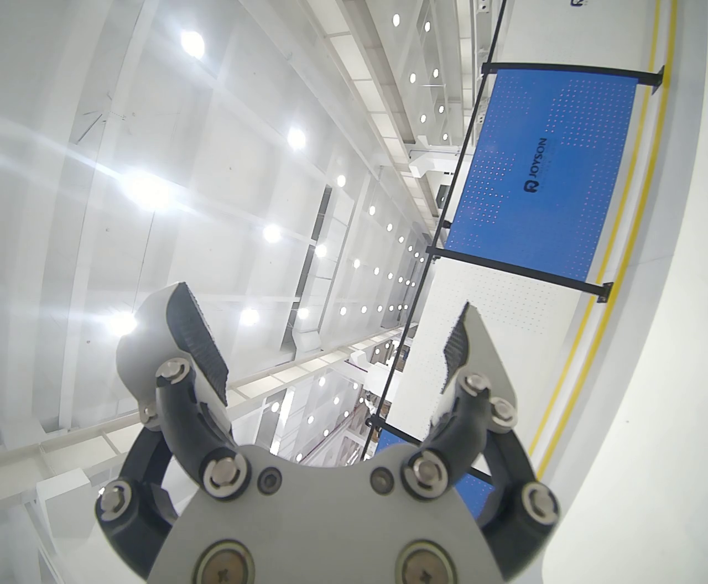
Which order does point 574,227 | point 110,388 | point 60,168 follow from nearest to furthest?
point 574,227, point 60,168, point 110,388

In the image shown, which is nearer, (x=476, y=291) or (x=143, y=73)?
(x=476, y=291)

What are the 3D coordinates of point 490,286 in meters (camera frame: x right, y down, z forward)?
(1.126, -0.065, 1.881)

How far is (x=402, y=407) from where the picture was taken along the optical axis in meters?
2.129

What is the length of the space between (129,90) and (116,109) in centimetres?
51.3

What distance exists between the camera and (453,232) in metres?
2.003

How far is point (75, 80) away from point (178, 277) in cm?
502.9

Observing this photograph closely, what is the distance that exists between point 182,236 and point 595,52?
8.639 meters

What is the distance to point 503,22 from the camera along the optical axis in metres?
1.859

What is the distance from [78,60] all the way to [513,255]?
8343mm

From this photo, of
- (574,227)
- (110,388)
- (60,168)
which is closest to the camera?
(574,227)

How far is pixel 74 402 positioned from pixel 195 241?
5.207m

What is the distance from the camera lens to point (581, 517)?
1066 millimetres

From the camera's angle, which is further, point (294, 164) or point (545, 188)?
point (294, 164)

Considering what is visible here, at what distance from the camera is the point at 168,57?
5.676 meters

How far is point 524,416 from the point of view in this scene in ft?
5.841

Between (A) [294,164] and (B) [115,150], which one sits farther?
(A) [294,164]

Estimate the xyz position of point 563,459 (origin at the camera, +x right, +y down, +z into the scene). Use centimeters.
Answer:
(129.8, 92.9, 139.5)

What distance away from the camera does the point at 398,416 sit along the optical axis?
2.141m

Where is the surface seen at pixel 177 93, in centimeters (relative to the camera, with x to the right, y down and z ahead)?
(-383.9, -494.0, 612.9)

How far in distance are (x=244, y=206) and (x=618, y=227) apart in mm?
8822

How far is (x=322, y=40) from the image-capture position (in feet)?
24.256

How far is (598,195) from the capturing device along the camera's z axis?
5.258 ft
